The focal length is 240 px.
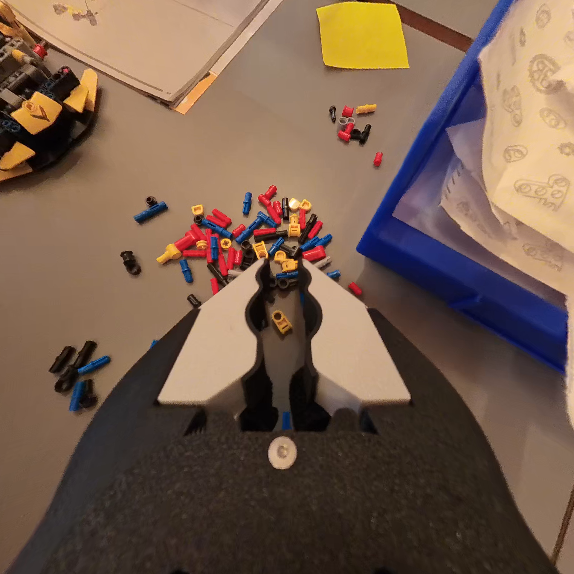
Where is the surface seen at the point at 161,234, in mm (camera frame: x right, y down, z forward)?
(-90, -38, 172)

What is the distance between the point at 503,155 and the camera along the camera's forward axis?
0.113 meters

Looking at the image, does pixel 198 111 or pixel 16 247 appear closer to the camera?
pixel 16 247

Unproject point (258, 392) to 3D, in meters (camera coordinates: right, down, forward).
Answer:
(-0.009, 0.033, 0.075)

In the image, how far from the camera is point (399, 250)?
0.123 metres

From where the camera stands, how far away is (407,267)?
0.430 feet

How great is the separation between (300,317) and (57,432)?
157 mm

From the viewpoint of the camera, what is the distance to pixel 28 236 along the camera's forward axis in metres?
0.168

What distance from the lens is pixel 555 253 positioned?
0.395 ft

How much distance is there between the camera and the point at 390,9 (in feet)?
0.754

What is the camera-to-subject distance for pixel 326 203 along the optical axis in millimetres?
182

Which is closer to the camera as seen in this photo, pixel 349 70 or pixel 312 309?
pixel 312 309

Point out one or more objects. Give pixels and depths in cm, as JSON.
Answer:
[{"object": "blue bin", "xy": [465, 248], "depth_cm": 13.2}, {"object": "yellow note", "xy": [363, 36], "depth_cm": 22.1}, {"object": "yellow connector", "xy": [282, 321], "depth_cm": 15.6}]

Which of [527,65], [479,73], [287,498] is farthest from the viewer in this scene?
[527,65]

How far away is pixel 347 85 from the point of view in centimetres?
21.0

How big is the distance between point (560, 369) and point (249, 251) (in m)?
0.190

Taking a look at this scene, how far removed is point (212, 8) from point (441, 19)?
0.720 ft

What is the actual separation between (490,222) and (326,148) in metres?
0.128
